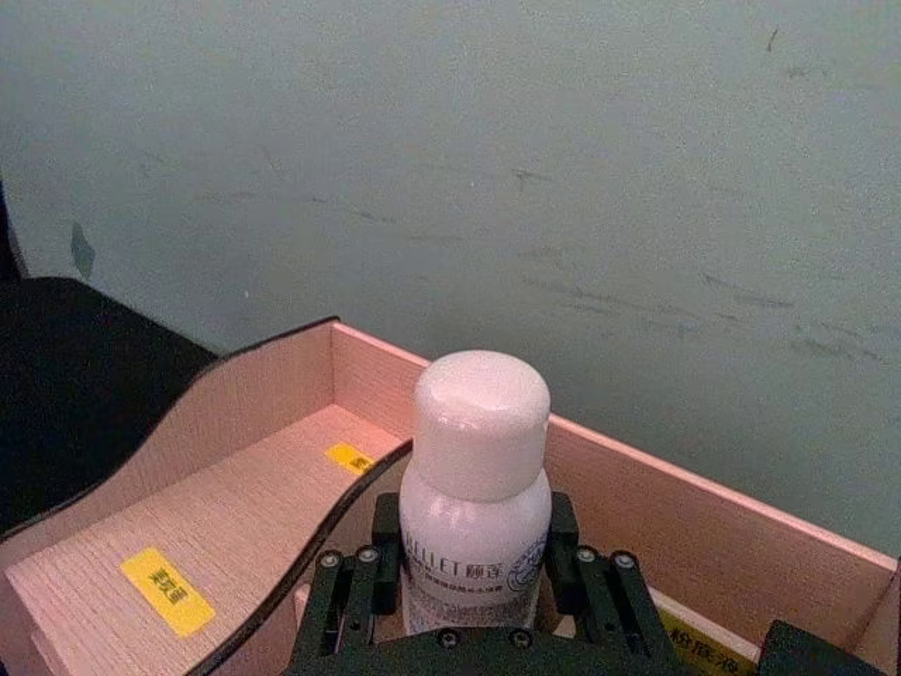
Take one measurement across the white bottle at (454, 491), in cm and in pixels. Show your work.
Physical size ≈ 3.9 cm
Edge pixels: (400, 492), (549, 490)
Size in the image = √((549 − 400)² + (492 − 490)²) = 149 px
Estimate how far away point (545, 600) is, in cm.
18.9
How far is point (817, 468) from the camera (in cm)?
26.7
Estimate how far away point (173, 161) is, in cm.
50.5
